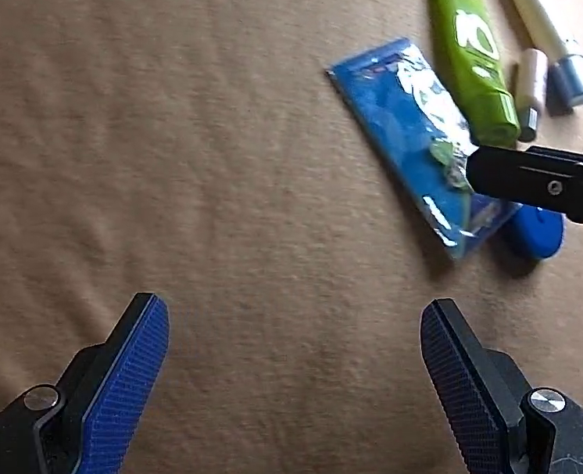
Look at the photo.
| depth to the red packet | Red packet not visible. |
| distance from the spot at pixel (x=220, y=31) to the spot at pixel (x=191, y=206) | 3.2in. |
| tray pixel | No tray in view. |
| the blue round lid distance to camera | 9.4in. |
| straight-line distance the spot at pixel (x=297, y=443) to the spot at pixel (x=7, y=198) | 5.4in. |
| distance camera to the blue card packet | 8.9in. |
